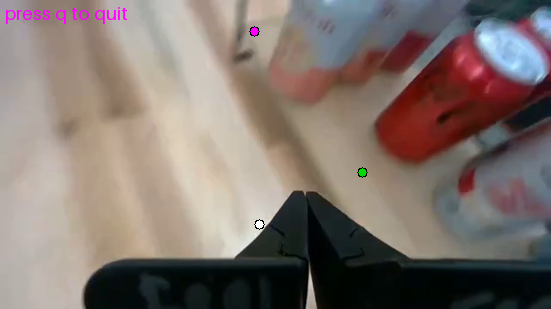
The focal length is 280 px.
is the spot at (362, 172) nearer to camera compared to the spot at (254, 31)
Yes.
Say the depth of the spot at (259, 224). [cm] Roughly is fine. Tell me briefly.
Roughly 26 cm from the viewpoint.
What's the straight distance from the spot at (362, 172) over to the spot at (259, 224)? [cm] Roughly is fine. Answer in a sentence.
That's roughly 11 cm.
